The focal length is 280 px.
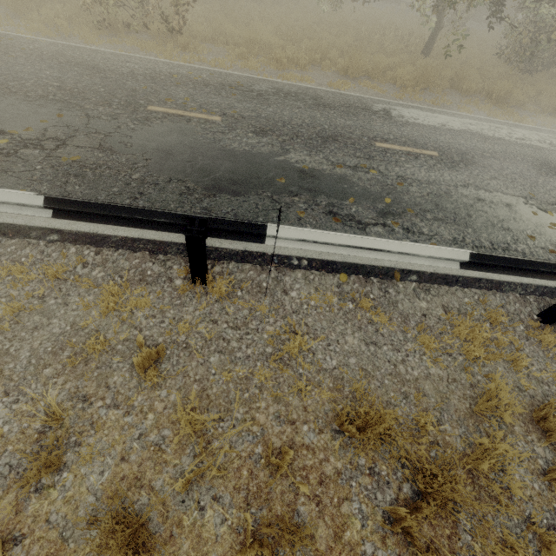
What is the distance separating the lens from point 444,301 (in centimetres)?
407

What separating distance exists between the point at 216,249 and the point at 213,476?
261 centimetres

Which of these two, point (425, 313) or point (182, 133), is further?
point (182, 133)

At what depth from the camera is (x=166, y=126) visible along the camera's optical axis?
5.55 m

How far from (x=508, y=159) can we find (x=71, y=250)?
9526mm

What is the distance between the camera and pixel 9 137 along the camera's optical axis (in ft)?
15.2

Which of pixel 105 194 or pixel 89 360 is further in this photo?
pixel 105 194

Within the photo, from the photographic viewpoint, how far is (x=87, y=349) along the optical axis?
2.94m

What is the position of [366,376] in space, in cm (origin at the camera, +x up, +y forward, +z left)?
(-114, 321, -102)

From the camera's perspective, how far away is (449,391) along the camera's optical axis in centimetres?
324

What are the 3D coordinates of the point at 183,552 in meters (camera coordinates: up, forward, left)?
(-2.11, 2.14, 0.72)

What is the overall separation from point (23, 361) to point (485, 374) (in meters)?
5.14

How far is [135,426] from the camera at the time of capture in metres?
2.58

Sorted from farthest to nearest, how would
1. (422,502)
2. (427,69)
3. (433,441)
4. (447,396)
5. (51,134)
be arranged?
1. (427,69)
2. (51,134)
3. (447,396)
4. (433,441)
5. (422,502)

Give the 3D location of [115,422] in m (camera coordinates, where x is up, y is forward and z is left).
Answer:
(-1.34, 2.58, 1.50)

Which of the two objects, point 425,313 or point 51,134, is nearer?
point 425,313

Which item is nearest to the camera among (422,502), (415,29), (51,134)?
(422,502)

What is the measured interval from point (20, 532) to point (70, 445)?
1.89ft

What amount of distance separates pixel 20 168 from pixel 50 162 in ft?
1.30

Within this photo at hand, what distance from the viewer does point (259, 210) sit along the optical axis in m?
4.45

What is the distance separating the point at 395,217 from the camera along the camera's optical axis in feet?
15.9

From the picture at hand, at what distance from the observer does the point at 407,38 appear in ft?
50.9

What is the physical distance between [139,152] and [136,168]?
47 centimetres
